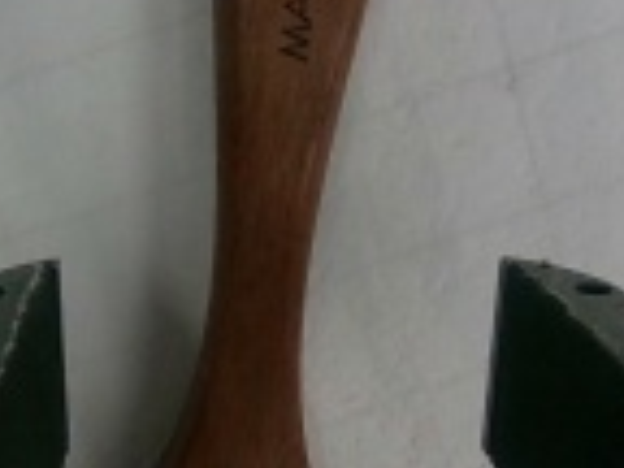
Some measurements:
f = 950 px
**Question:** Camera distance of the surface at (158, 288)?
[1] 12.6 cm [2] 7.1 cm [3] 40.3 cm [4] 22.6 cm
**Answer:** [1] 12.6 cm

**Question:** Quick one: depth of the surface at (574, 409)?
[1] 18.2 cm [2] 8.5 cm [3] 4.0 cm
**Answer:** [2] 8.5 cm

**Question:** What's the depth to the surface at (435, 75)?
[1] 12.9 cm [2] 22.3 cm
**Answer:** [1] 12.9 cm

